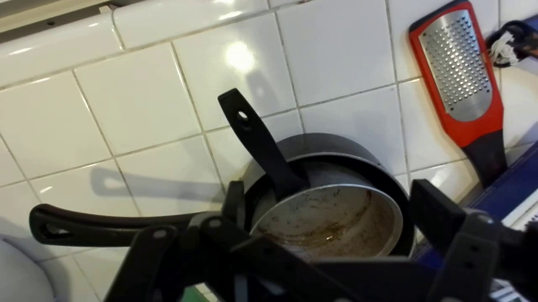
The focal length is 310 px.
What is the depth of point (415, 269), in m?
0.092
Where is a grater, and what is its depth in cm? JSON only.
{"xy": [460, 75], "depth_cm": 32.9}
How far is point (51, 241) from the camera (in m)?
0.271
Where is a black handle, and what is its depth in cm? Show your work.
Pixel: (261, 147)
Opposite edges: (247, 151), (271, 135)
Size in pixels = √((271 − 247)² + (151 − 135)²) = 29 px
Real size ≈ 2.2 cm
Depth = focal length × real size ÷ size in pixels = 310 × 2.2 ÷ 29 = 23.5 cm
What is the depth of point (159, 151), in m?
0.362
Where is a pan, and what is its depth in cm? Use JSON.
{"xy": [328, 224], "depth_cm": 38.4}
